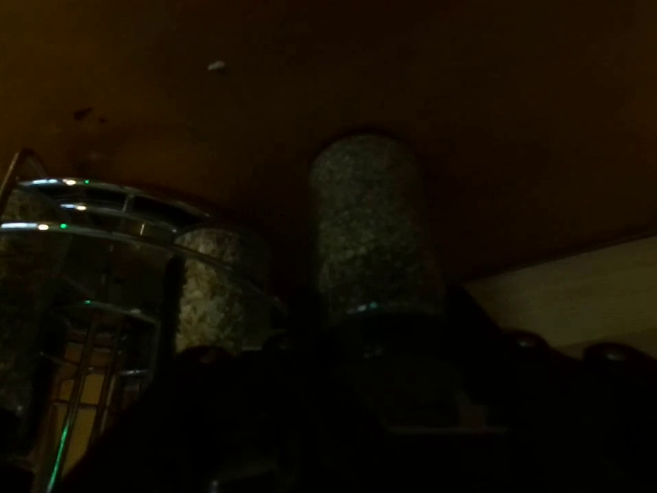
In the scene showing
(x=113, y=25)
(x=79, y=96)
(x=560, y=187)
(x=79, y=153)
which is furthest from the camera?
(x=560, y=187)

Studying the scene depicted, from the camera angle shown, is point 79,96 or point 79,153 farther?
point 79,153

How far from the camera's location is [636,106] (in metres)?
0.187

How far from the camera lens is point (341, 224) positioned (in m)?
0.168

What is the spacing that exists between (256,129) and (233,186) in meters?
0.033

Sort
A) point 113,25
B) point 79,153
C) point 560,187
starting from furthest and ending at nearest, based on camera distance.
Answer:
point 560,187, point 79,153, point 113,25

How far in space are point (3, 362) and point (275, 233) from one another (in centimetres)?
12.1

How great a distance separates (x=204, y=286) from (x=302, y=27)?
96mm

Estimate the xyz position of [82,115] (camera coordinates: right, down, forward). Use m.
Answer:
(-0.088, -0.047, 0.174)

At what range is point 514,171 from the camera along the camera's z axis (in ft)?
0.689

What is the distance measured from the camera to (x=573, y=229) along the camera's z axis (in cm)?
24.3

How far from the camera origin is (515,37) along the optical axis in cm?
16.2

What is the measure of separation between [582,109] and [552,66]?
0.99 inches

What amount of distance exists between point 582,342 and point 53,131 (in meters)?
0.237

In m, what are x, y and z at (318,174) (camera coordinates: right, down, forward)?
(-0.004, -0.027, 0.189)

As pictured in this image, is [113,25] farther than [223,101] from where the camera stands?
No

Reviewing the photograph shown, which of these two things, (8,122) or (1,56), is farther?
(8,122)

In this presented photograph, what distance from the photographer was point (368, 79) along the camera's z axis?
0.559 ft

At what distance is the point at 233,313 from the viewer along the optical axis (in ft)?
0.603

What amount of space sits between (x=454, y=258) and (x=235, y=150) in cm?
12.6

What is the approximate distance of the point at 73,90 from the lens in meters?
0.166

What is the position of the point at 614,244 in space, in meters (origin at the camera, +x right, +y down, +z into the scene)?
(0.134, -0.001, 0.248)

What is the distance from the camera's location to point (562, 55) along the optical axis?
0.168 m
